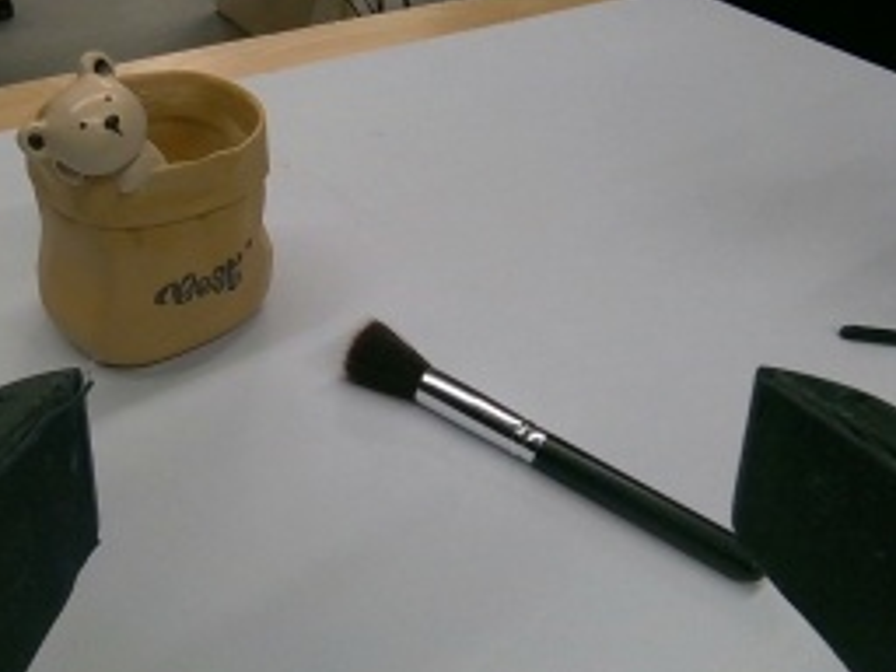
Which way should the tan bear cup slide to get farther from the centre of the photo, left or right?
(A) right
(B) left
(B)
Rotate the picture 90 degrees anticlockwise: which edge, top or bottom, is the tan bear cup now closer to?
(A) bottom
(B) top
(A)
